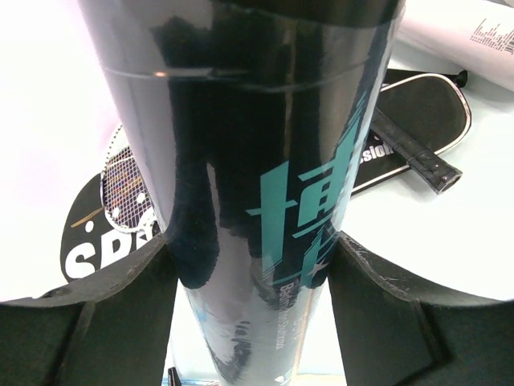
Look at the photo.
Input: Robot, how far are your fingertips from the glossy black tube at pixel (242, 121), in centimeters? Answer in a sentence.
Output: The distance separating the glossy black tube at pixel (242, 121) from the fingertips is 9 cm.
